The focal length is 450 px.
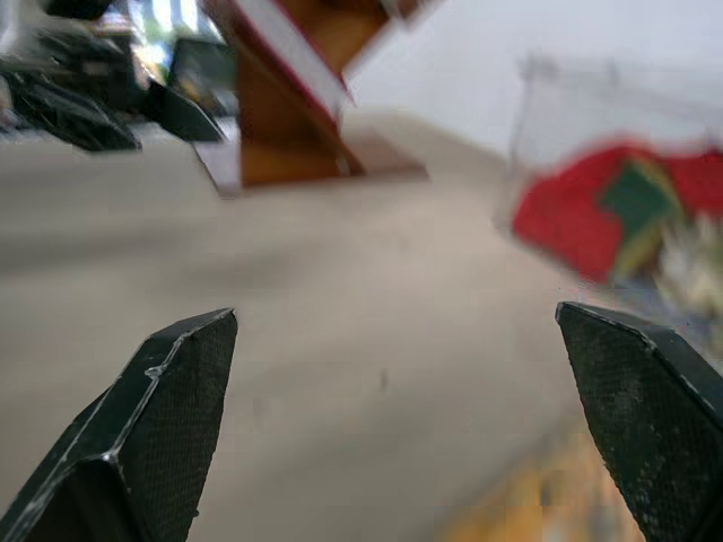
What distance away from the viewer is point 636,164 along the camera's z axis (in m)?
0.387

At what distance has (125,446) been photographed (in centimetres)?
5.8

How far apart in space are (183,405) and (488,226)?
433 millimetres

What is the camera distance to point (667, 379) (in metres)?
0.066

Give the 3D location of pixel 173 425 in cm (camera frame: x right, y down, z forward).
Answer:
(-2.8, 2.4, 6.9)

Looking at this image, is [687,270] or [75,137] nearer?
[75,137]

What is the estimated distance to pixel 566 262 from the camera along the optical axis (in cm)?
45.3

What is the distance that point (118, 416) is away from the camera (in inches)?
2.37

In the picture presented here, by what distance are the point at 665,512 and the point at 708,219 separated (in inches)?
15.07

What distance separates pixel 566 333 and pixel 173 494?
0.270 feet

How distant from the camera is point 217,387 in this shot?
0.290 feet

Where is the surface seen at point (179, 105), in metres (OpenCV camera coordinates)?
(-0.120, -0.113, 0.302)

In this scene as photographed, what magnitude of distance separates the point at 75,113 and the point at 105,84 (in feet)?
0.138

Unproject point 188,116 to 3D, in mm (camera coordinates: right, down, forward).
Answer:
(-115, -106, 304)

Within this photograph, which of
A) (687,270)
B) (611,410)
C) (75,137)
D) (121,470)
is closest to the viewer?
(121,470)

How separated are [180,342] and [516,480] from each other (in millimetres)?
205

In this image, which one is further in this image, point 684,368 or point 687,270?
point 687,270

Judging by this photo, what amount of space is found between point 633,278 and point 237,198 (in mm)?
396

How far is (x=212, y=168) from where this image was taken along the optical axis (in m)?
0.521

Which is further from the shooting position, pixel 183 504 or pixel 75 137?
pixel 75 137

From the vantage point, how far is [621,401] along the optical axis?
0.254ft

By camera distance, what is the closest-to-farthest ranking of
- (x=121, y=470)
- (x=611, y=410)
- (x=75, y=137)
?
(x=121, y=470) < (x=611, y=410) < (x=75, y=137)

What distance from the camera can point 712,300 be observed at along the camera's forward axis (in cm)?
36.2
